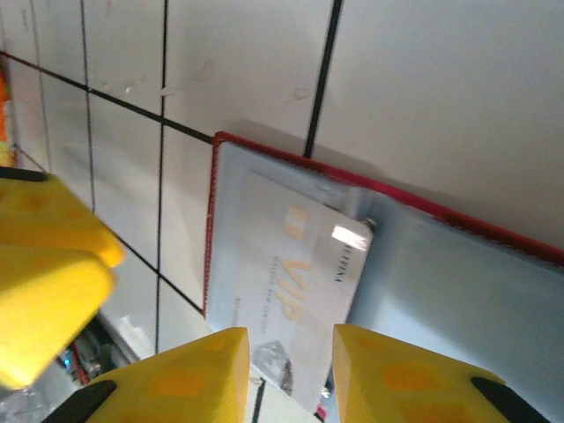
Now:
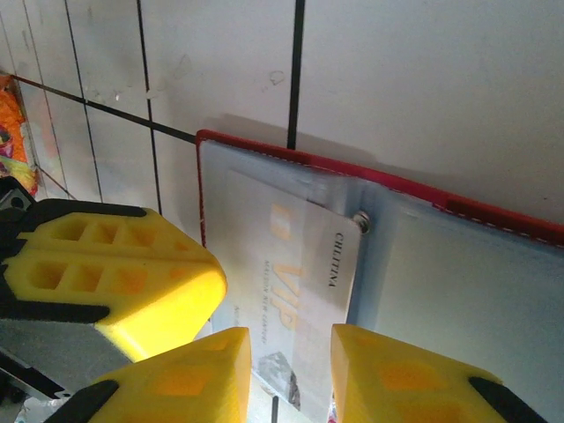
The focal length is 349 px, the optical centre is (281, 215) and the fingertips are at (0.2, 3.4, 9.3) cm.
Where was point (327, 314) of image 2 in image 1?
[330, 306]
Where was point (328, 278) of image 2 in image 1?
[335, 274]
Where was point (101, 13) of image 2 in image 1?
[122, 6]
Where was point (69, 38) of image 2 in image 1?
[79, 24]
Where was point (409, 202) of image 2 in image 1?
[415, 214]
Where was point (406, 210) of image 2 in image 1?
[413, 220]
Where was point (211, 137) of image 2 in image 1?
[230, 139]
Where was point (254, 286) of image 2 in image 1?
[259, 279]
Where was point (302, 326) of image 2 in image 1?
[304, 317]
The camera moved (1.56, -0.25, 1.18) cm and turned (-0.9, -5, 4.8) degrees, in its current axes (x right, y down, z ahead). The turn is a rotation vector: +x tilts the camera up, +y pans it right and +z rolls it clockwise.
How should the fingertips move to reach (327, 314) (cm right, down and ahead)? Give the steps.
Same point in image 1: (330, 306)
Lens distortion: small
With the camera's turn undone = (330, 306) rotated by (0.9, 5, -4.8) degrees = (369, 296)
Shift in x = 369 - 327 = 42 px
Pixels from centre = 369 - 281 = 88 px
Depth = (focal length × move right - pixels from centre × move ahead) / shift = (349 × 1.56 - 88 × 1.18) / 42 = (544.44 - 103.84) / 42 = 440.6 / 42 = 10.5 cm
Right of the camera = (x - centre x) × depth / focal length = (327 - 281) × 10.5 / 349 = 1.4 cm
Down from the camera = (y - centre y) × depth / focal length = (314 - 215) × 10.5 / 349 = 3.0 cm
From the fingertips = (right, down, depth) - fingertips = (1.4, 3.0, 10.5) - (0.2, 3.4, 9.3) = (1.2, -0.4, 1.2) cm
If I closed now, would that point be between the fingertips? maybe
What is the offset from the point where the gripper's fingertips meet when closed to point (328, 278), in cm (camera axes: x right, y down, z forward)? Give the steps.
Same point in image 1: (335, 274)
Lens distortion: small
With the camera's turn undone = (335, 274) rotated by (0.9, 5, -4.8) degrees = (371, 263)
Shift in x = 371 - 328 = 43 px
Pixels from centre = 371 - 281 = 90 px
Depth = (focal length × move right - pixels from centre × move ahead) / shift = (349 × 1.56 - 90 × 1.18) / 43 = (544.44 - 106.2) / 43 = 438.24 / 43 = 10.2 cm
Right of the camera = (x - centre x) × depth / focal length = (328 - 281) × 10.2 / 349 = 1.4 cm
Down from the camera = (y - centre y) × depth / focal length = (278 - 215) × 10.2 / 349 = 1.8 cm
From the fingertips = (right, down, depth) - fingertips = (1.4, 1.8, 10.2) - (0.2, 3.4, 9.3) = (1.2, -1.6, 0.9) cm
If I closed now, would that point be between the fingertips? no
